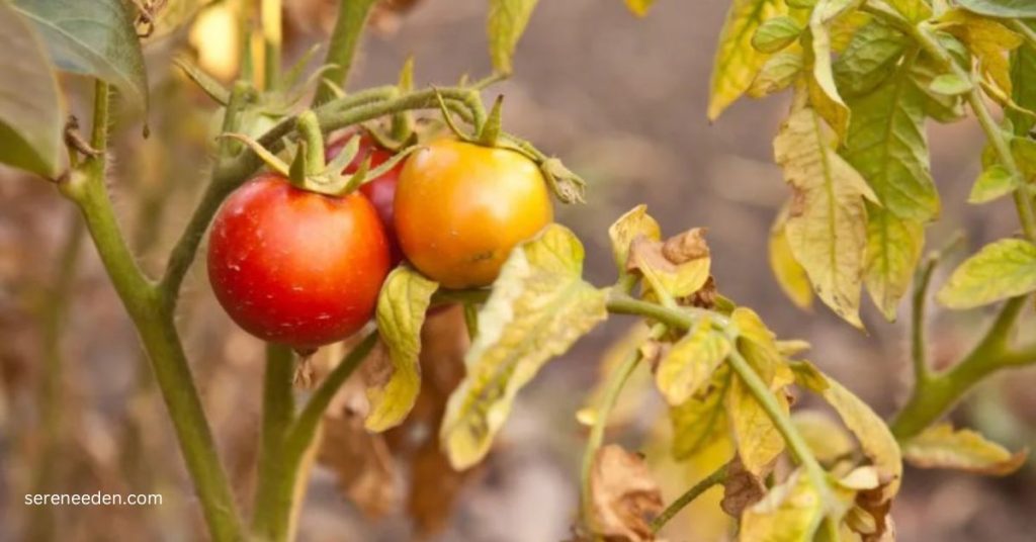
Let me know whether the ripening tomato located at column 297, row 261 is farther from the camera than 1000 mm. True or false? False.
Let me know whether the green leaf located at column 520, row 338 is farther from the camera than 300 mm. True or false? True.
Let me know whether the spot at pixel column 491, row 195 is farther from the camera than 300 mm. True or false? True.
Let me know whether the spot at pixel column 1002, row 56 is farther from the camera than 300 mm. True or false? True.
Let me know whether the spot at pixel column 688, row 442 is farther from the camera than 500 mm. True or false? True.
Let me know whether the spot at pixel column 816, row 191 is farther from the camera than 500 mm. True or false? True.
